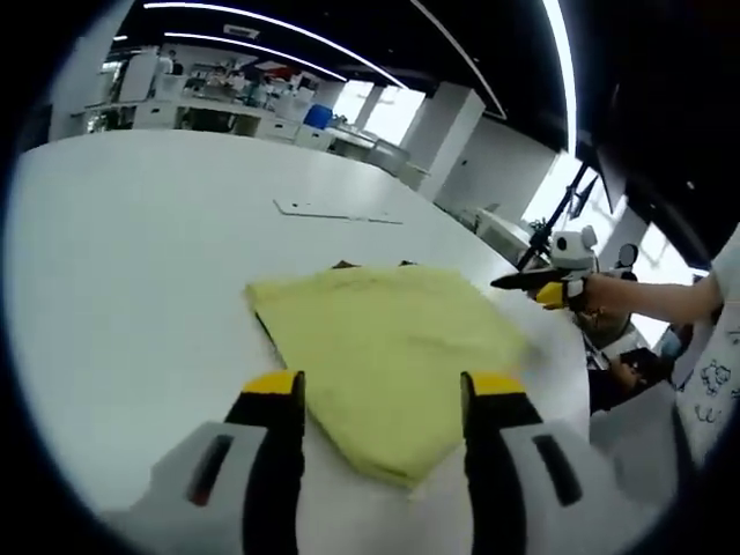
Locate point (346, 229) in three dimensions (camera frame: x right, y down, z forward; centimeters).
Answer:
(-5.7, -6.9, 39.5)

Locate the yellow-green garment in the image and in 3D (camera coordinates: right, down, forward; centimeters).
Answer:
(382, 335), at (0.1, 6.2, 23.0)

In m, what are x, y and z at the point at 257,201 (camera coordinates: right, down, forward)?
(-0.194, -0.109, 0.337)

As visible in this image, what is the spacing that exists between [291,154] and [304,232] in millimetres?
521

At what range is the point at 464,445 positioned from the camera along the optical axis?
0.158 m

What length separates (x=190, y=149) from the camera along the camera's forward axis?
39.2 cm

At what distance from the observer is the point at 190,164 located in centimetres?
33.3

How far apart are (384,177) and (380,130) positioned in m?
5.388

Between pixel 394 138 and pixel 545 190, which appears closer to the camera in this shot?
pixel 545 190

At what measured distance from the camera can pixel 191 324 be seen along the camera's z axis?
140mm

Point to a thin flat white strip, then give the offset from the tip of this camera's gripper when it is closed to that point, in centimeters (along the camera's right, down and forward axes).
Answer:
(335,212), offset (-7.9, -15.8, 30.7)

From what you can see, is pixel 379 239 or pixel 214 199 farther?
pixel 379 239

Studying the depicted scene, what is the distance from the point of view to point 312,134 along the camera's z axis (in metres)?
2.070

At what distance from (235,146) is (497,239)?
2555mm

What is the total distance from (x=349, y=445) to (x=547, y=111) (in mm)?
4861

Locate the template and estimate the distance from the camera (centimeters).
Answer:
[343,265], 29.7 centimeters

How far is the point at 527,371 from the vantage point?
291 mm

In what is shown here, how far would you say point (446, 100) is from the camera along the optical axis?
366.6cm

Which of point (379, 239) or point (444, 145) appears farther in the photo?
point (444, 145)

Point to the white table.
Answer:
(139,266)

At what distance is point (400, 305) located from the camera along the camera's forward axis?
11.20 inches
